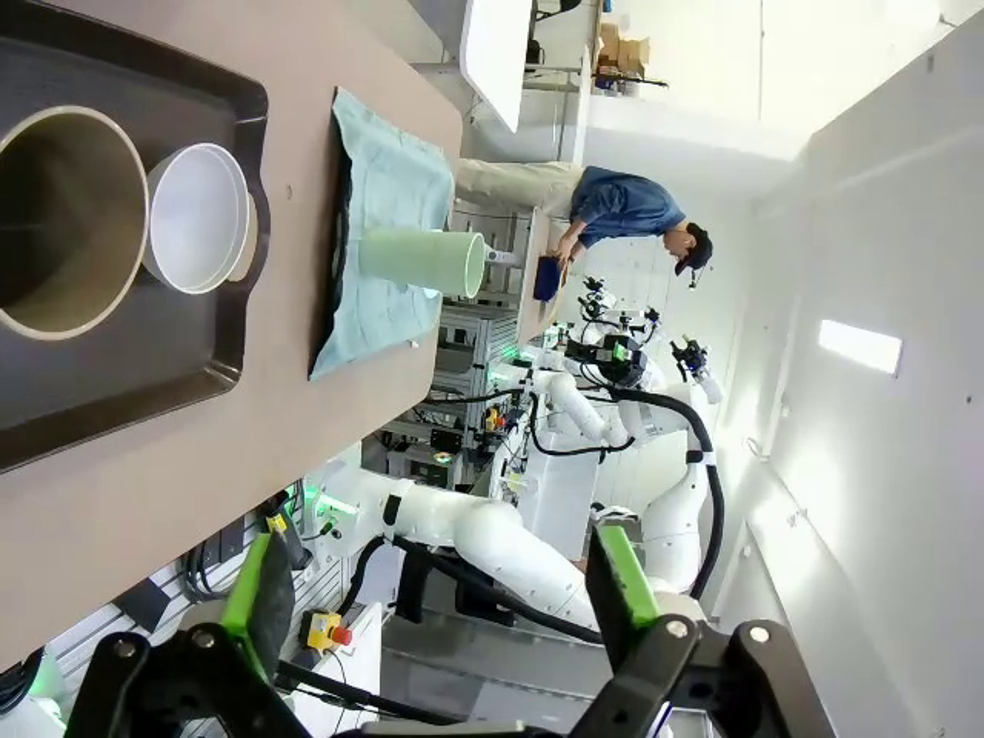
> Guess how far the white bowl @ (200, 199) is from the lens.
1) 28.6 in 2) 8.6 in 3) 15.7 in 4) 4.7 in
3) 15.7 in
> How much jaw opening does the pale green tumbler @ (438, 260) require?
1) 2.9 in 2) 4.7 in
1) 2.9 in
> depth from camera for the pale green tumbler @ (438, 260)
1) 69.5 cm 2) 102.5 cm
1) 69.5 cm
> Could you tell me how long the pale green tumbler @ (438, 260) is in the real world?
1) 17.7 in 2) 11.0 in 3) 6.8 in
3) 6.8 in
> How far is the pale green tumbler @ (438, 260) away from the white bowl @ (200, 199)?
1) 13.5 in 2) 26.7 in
1) 13.5 in
